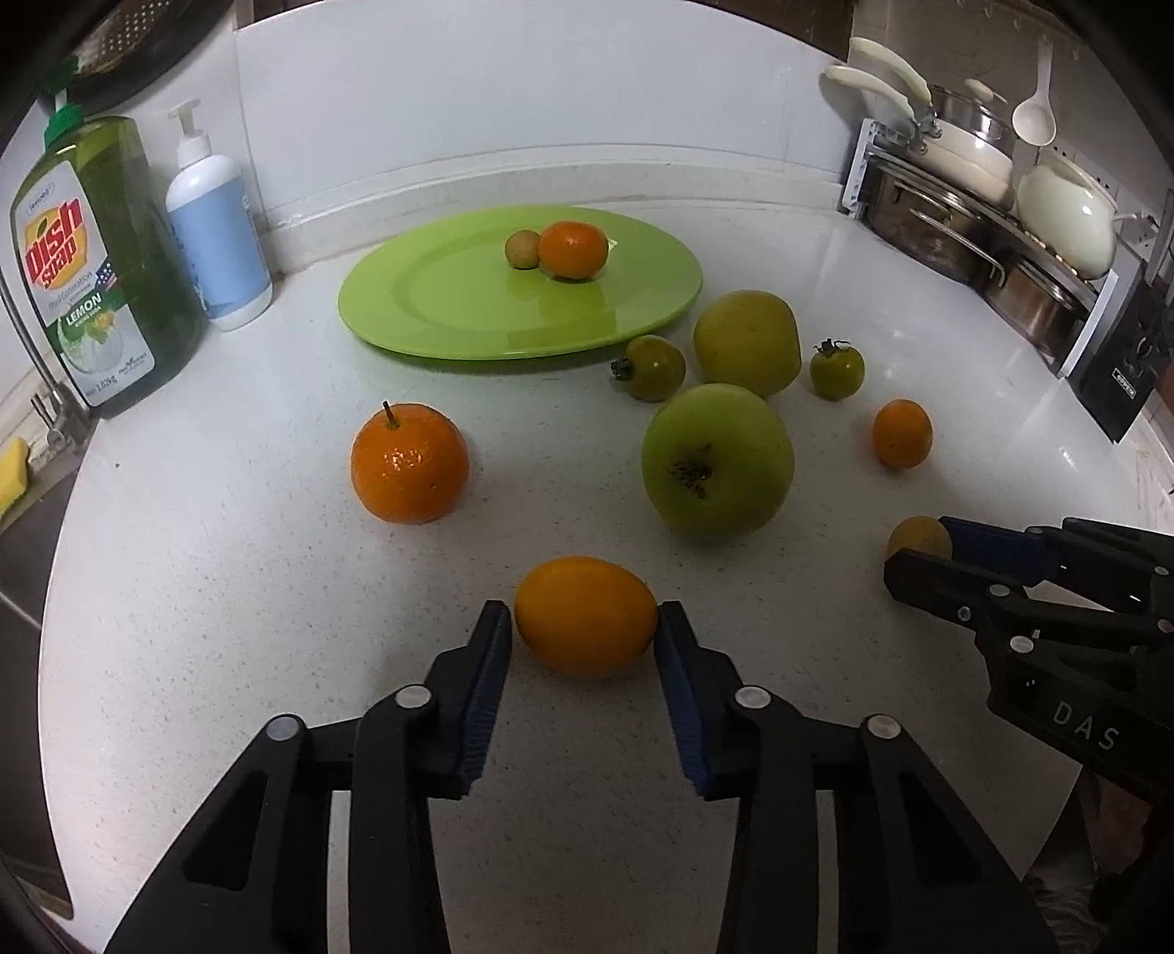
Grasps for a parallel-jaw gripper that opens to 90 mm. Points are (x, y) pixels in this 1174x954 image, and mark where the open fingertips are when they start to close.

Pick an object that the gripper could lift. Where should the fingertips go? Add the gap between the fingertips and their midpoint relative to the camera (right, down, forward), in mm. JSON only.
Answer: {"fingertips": [[852, 414], [933, 484]], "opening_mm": 54, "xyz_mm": [149, -24, 176]}

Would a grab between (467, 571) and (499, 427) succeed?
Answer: No

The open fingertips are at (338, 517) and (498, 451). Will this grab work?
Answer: Yes

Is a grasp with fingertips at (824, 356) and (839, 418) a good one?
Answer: Yes

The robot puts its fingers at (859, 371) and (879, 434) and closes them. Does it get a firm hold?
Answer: No

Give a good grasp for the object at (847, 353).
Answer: [[802, 357], [864, 412]]

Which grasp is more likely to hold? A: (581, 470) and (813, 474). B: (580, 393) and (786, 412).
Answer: A

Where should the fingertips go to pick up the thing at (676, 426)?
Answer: [[627, 431], [803, 534]]

